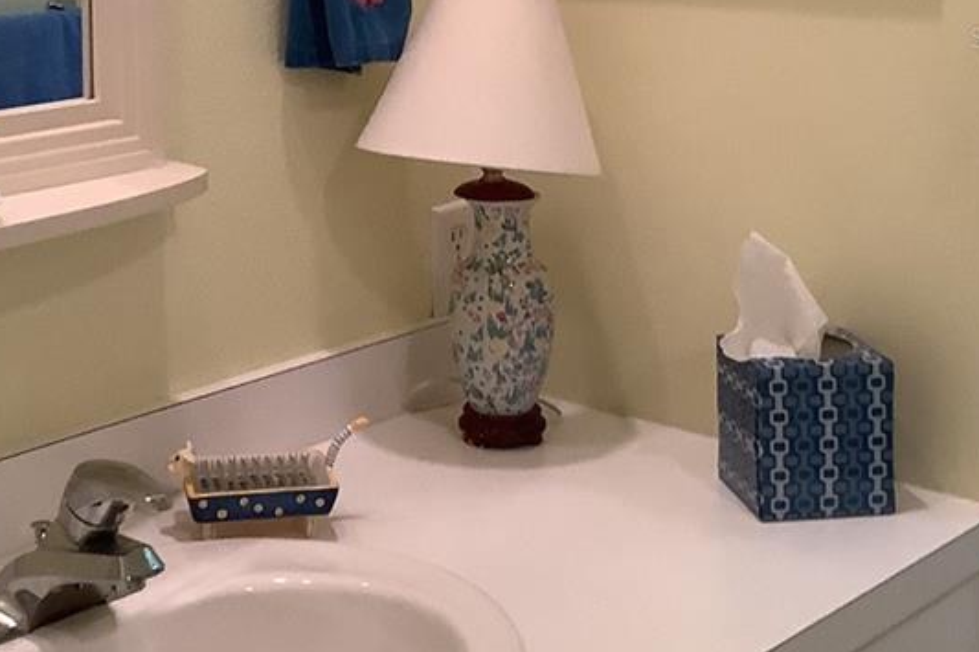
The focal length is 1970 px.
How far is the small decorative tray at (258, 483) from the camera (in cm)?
163.7
